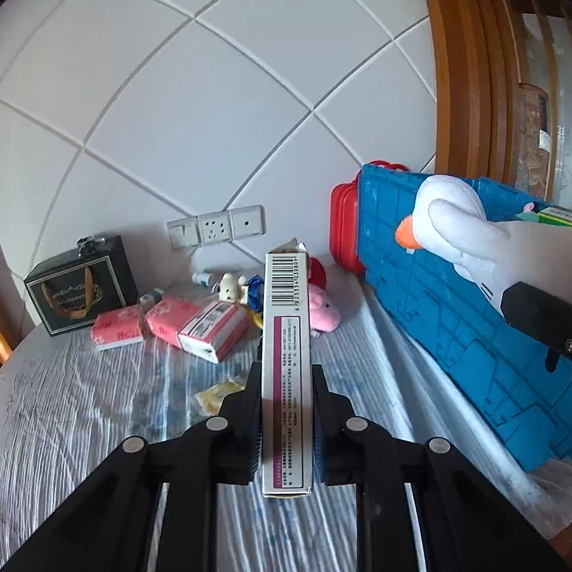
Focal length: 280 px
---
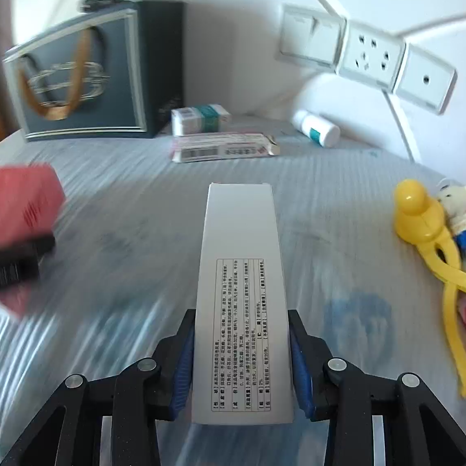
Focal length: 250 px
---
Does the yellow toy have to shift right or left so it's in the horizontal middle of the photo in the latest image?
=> Left.
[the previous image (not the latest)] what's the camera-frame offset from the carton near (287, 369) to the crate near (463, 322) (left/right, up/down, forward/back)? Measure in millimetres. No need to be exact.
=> 229 mm right, 0 mm up and 190 mm forward.
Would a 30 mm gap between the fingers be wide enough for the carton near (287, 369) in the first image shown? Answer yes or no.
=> Yes.
